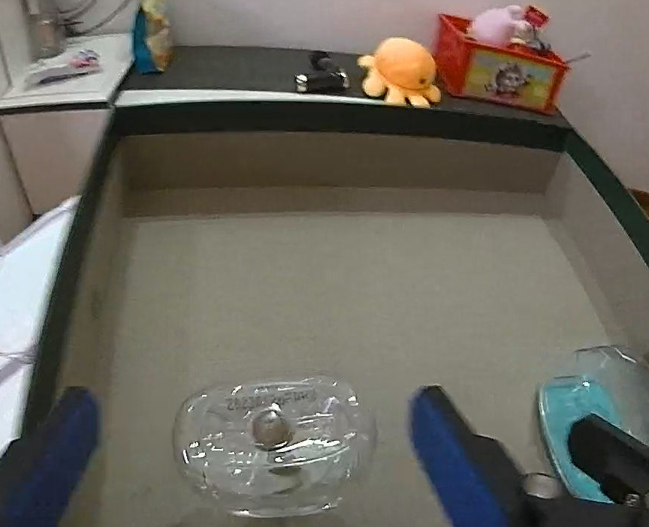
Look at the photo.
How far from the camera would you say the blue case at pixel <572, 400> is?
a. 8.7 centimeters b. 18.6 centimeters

b

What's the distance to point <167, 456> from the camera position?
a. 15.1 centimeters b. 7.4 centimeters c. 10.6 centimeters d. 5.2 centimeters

a

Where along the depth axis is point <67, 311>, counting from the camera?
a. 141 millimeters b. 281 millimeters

a

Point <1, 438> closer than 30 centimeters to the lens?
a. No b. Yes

b

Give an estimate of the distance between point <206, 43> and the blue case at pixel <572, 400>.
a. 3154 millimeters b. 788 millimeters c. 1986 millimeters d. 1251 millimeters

d

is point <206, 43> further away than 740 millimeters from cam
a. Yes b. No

a

